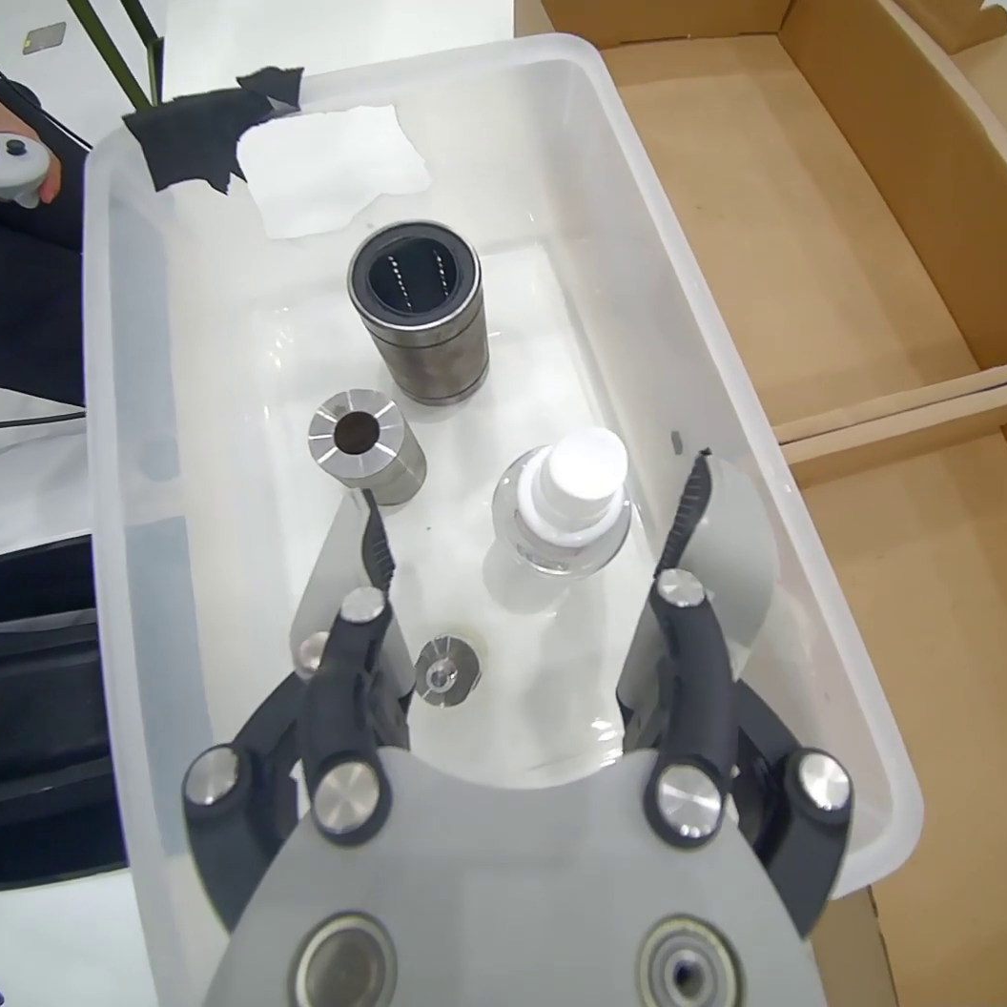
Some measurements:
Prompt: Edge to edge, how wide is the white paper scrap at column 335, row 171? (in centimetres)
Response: 4.7 cm

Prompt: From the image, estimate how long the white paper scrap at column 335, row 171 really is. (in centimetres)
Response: 7.1 cm

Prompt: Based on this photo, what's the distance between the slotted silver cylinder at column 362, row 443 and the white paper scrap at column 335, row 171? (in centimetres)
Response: 11.9 cm

